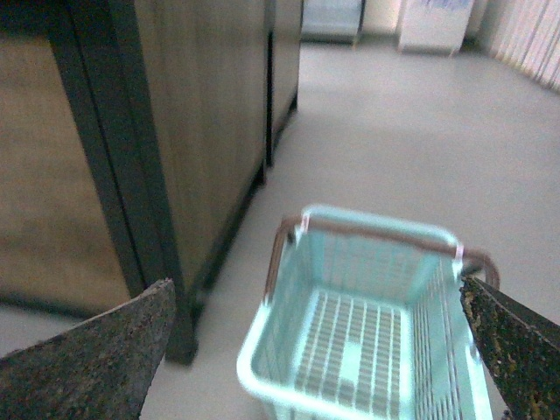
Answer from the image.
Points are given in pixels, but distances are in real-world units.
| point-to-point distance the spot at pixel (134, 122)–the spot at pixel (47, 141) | 122 millimetres |
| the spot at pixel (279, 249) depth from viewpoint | 511 millimetres |
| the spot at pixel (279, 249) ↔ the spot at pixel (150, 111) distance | 253 millimetres |
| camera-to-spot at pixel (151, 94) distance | 372 millimetres |
